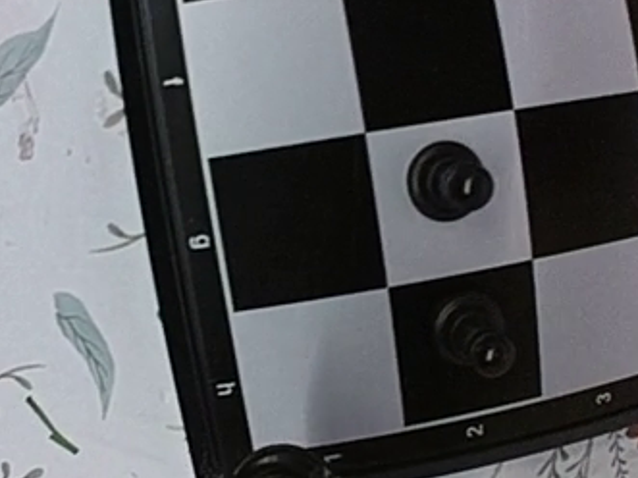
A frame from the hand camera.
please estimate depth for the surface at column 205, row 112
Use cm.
12.6
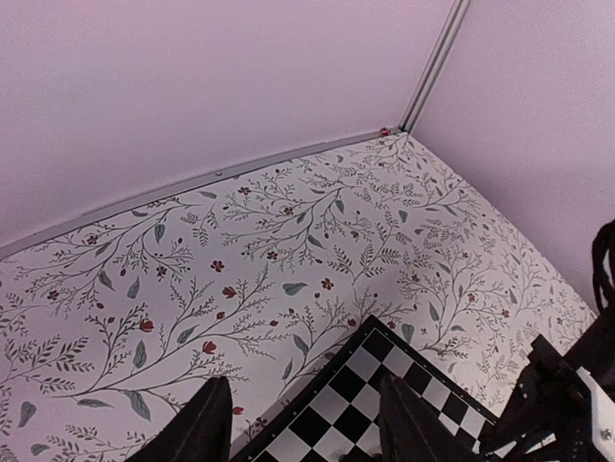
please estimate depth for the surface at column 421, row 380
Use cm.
33.9
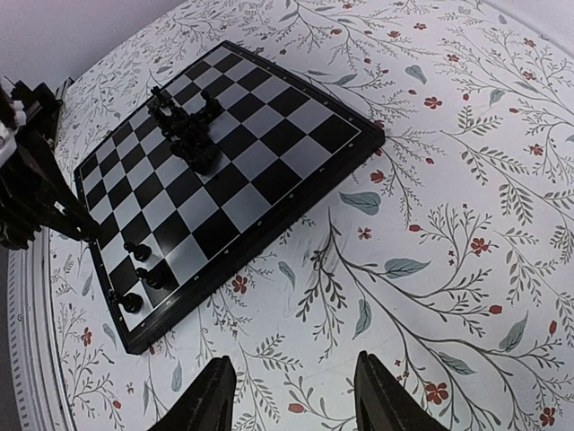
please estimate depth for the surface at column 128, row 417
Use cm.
20.2
